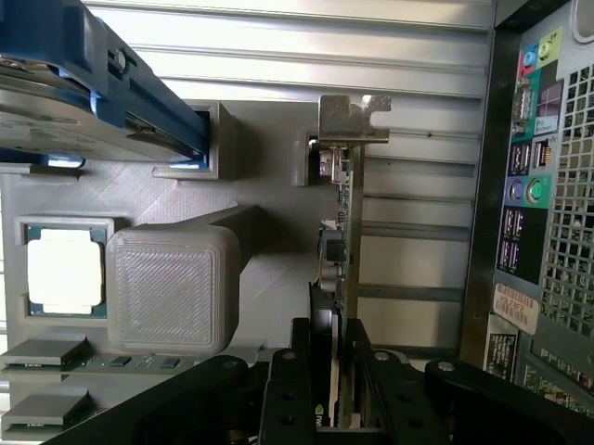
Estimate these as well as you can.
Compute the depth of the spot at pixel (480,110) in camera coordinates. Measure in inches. 8.7 in
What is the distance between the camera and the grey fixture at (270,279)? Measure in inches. 8.8 in
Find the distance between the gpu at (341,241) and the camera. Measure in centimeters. 15.3 cm
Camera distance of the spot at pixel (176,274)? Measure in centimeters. 8.0 cm
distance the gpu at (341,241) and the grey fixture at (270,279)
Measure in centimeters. 8.3 cm
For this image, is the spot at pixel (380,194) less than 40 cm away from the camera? Yes
